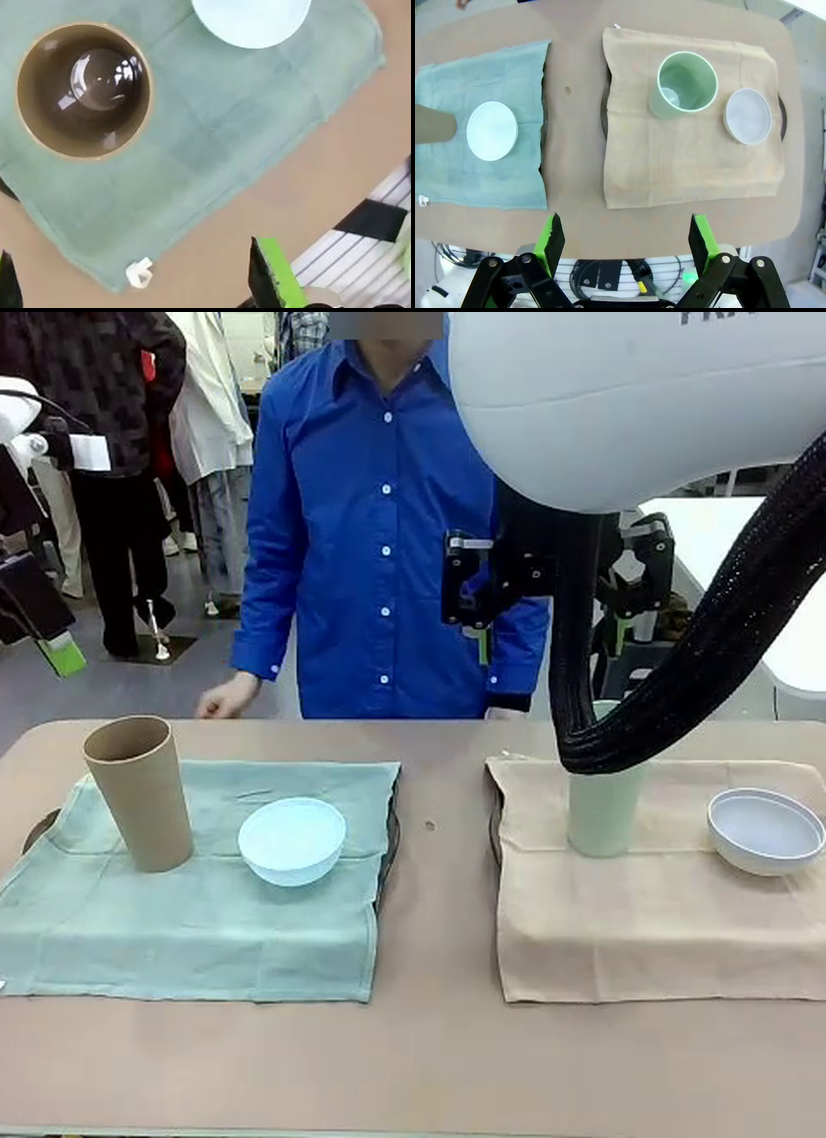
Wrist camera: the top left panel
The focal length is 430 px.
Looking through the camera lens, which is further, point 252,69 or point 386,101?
point 386,101

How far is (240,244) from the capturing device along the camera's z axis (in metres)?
0.474

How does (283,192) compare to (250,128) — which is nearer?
(250,128)

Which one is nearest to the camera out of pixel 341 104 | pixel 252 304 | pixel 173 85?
pixel 173 85

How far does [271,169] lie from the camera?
0.462m

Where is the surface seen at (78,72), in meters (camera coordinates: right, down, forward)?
(-0.122, -0.078, 0.399)

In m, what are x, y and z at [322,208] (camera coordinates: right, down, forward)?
(0.136, 0.064, 0.483)

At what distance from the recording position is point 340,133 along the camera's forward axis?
18.44 inches

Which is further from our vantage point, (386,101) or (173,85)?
(386,101)

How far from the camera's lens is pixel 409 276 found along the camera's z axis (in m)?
0.648

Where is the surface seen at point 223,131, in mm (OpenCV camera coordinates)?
(18, -22, 430)

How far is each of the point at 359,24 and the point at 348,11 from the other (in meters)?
0.018

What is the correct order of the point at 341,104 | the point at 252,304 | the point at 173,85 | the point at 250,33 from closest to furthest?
the point at 250,33
the point at 173,85
the point at 341,104
the point at 252,304

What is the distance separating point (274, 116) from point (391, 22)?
0.615ft

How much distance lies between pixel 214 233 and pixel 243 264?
5.3cm

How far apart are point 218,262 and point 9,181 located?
9.46 inches

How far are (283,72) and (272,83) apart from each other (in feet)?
0.052

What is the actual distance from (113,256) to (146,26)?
0.241m

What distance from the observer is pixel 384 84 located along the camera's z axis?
467 mm

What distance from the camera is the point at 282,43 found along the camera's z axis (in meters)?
0.426

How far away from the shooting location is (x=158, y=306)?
0.472m

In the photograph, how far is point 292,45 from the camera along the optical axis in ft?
1.402

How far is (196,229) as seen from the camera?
461mm
